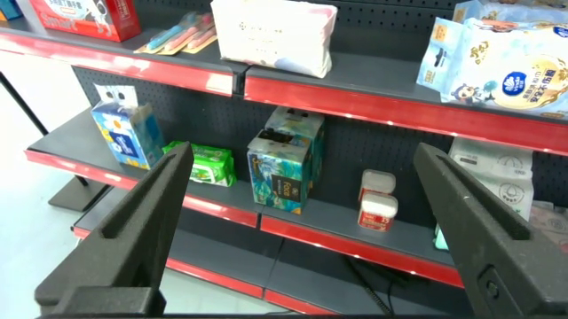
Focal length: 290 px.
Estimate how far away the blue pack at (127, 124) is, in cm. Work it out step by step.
Physical size: about 15.3 cm
Edges: (103, 136), (152, 112)
Apparent size = sqrt((152 - 103)^2 + (136 - 112)^2) = 55 px
Distance = focal length * physical size / apparent size = 290 * 15.3 / 55 = 80.7 cm
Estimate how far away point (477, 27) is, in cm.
36.9
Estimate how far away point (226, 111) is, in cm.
82.9
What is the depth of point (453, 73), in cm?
41.0
